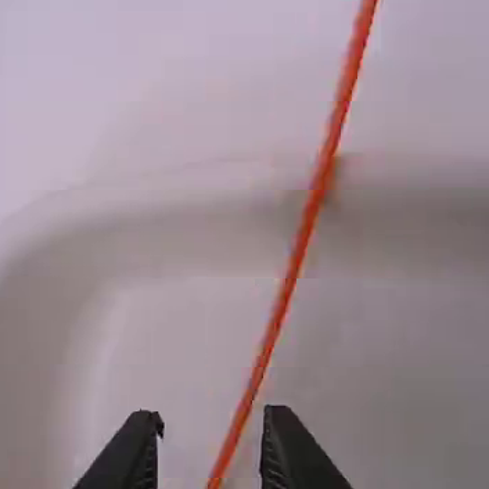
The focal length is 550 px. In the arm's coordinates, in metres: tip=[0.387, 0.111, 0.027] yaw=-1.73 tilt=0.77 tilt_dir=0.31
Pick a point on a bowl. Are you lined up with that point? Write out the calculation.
Bowl: pixel (43, 236)
Where the gripper would land if lowered vertically: (304, 410)
Error right in the image ≈ -0.063 m
Error up in the image ≈ 0.049 m
Image right, in the arm's axes = (cos(yaw), sin(yaw)) = (cos(-1.73), sin(-1.73)) = (-0.159, -0.987)
Image up, in the arm's axes = (-sin(yaw), cos(yaw)) = (0.987, -0.159)
Move = error right × image right + error up × image up = -0.063 × (-0.159, -0.987) + 0.049 × (0.987, -0.159) = (0.058, 0.054) m
New position = tip + move = (0.387, 0.111) + (0.058, 0.054) = (0.445, 0.165) m
Length of the move = √(0.058² + 0.054²) = 0.079 m
Lined up (within 0.02 m)? 0.079 ≥ 0.02, so no
